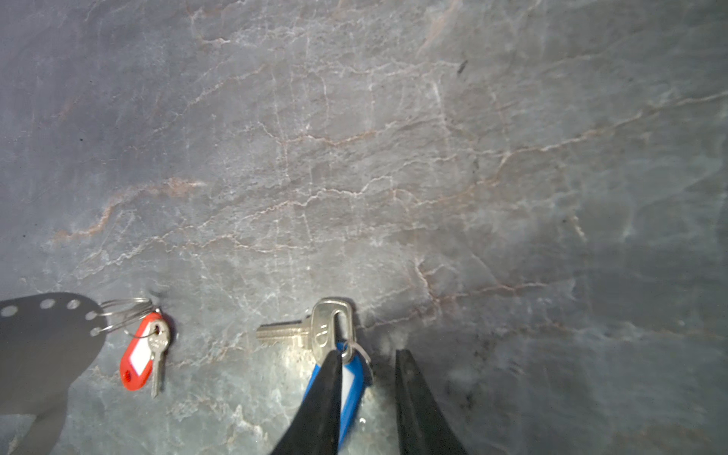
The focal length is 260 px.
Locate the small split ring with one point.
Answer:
(356, 349)

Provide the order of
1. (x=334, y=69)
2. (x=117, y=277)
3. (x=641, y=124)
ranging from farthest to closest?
1. (x=117, y=277)
2. (x=334, y=69)
3. (x=641, y=124)

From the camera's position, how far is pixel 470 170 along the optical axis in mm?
95

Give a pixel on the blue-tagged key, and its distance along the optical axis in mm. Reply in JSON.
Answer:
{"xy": [330, 327], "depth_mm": 108}

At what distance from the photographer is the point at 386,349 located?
0.330ft

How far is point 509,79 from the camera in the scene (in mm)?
92

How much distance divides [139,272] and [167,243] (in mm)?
31

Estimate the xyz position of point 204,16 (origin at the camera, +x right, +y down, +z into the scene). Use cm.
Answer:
(-10.1, -11.7, 15.8)

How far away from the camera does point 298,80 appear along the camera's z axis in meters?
0.127

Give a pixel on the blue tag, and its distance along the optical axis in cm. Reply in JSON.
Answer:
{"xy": [351, 393], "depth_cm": 9.8}

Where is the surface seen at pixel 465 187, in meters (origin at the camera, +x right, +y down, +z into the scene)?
(0.036, -0.011, 0.095)

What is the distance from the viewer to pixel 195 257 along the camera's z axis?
144mm

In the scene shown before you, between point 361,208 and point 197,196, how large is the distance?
103 mm

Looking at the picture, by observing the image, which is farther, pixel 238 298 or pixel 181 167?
pixel 181 167

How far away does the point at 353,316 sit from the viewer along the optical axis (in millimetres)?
107

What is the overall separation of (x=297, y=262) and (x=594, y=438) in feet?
0.383

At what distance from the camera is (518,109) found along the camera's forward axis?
0.091 metres

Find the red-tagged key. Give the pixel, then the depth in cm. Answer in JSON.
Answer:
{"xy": [158, 346], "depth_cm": 14.8}

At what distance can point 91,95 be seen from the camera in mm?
201

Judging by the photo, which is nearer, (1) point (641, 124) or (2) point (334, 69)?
(1) point (641, 124)

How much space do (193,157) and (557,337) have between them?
0.627 feet
